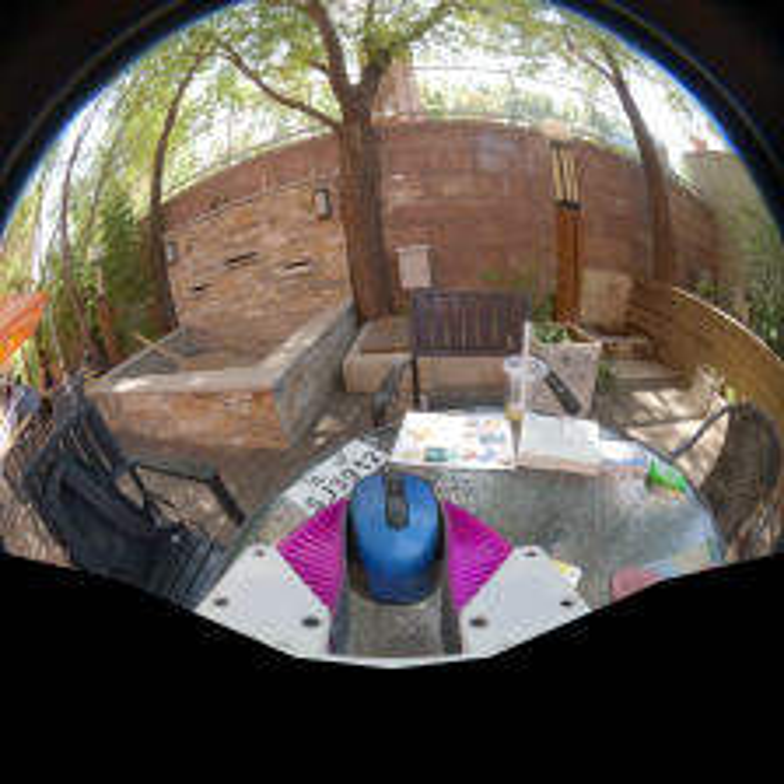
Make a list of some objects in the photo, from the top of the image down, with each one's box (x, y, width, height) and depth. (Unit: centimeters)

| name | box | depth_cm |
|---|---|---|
| lamp post | [539, 119, 45, 203] | 136.3 |
| white box | [396, 245, 34, 45] | 293.8 |
| black chair | [371, 290, 210, 137] | 115.4 |
| stone planter | [532, 322, 70, 94] | 153.9 |
| clear plastic cup | [504, 357, 46, 63] | 51.6 |

